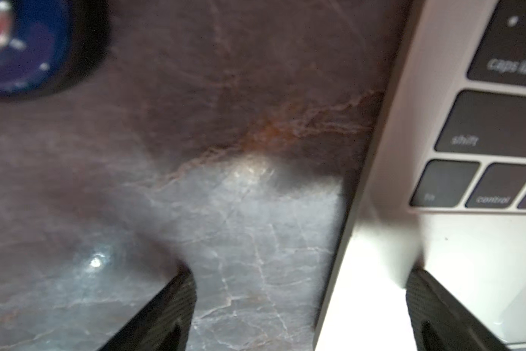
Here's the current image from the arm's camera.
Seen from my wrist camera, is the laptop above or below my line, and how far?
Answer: Up by 3.9 centimetres.
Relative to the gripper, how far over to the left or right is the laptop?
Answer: Right by 6.5 centimetres.
